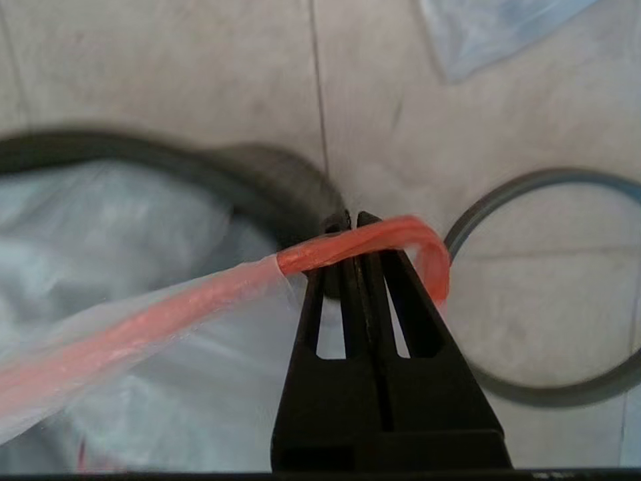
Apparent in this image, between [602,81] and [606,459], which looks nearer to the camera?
[602,81]

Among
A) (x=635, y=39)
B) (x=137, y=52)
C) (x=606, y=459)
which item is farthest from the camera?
(x=606, y=459)

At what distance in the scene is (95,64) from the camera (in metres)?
0.418

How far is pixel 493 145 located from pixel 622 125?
0.366ft

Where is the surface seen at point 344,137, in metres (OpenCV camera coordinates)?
(0.023, -0.098, 0.409)

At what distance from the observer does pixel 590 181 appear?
393 mm

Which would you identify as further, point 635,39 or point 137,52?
point 137,52

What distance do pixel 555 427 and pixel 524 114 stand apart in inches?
13.48

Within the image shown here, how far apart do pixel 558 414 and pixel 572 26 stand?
392mm

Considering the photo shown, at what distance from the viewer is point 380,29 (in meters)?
0.378

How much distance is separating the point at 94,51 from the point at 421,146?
330 mm

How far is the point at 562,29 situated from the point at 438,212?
0.608 feet

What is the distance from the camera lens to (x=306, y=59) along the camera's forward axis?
1.290 ft

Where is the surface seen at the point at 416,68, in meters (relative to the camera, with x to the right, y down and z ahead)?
(0.086, -0.154, 0.384)

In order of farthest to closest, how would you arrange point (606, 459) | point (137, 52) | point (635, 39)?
point (606, 459) → point (137, 52) → point (635, 39)

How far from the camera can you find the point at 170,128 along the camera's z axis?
0.426 m

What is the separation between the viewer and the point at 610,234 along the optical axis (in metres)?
0.408

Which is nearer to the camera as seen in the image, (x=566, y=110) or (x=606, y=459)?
(x=566, y=110)

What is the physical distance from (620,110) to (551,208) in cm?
10.0

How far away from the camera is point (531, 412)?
1.546 ft

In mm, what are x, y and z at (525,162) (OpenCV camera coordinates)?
(191, -72, 398)

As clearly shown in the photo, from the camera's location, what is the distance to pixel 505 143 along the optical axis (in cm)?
39.5

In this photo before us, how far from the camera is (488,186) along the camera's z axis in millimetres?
408
